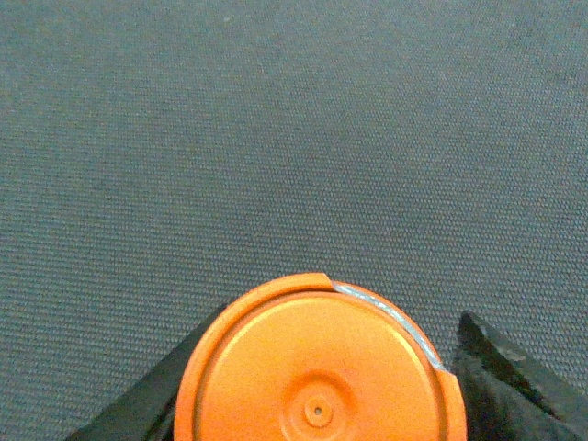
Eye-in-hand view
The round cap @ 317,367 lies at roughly 6.5 cm from the camera.
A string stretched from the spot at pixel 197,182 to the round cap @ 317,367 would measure 12.7 cm.
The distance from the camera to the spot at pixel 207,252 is 15.6 cm.
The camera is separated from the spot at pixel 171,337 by 14.1 cm.
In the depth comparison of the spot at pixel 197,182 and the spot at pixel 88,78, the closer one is the spot at pixel 197,182.
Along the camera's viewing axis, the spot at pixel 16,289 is 15.1 cm out.
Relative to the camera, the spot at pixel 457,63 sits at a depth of 20.4 cm.
